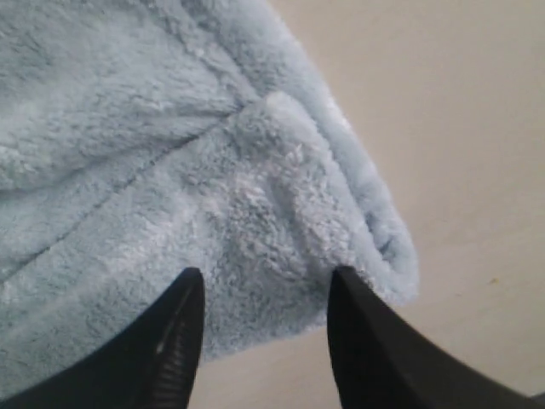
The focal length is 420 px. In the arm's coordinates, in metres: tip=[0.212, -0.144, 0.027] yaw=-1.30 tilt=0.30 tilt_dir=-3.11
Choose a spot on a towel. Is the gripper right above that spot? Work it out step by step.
Towel: pixel (176, 136)
Spot straight below the gripper: (271, 268)
Gap right in the picture: about -0.029 m
Gap up in the picture: about 0.036 m
Picture right, in the arm's axes = (cos(yaw), sin(yaw)) = (cos(-1.30), sin(-1.30)) = (0.267, -0.964)
Picture up, in the arm's axes = (-sin(yaw), cos(yaw)) = (0.964, 0.267)
Move = gap right * picture right + gap up * picture up = -0.029 * (0.267, -0.964) + 0.036 * (0.964, 0.267) = (0.027, 0.038) m
New position = tip + move = (0.212, -0.144) + (0.027, 0.038) = (0.239, -0.106) m
Distance to move = sqrt(0.027^2 + 0.038^2) = 0.047 m
Lined up (within 0.02 m)? 0.047 >= 0.02, so no
